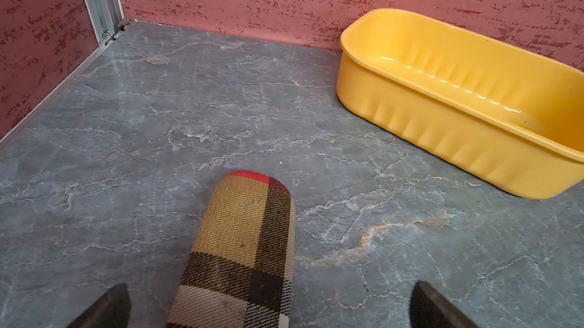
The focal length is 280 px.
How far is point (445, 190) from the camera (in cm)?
25.4
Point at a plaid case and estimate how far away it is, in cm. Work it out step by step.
Location: (244, 280)
Endpoints: (181, 279), (291, 289)
Span in pixels = sqrt((291 - 181)**2 + (289 - 279)**2) = 110 px
Physical span ~ 5.9 cm
Depth = focal length * physical span / span in pixels = 280 * 5.9 / 110 = 15.0 cm
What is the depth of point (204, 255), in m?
0.15
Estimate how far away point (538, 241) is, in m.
0.23
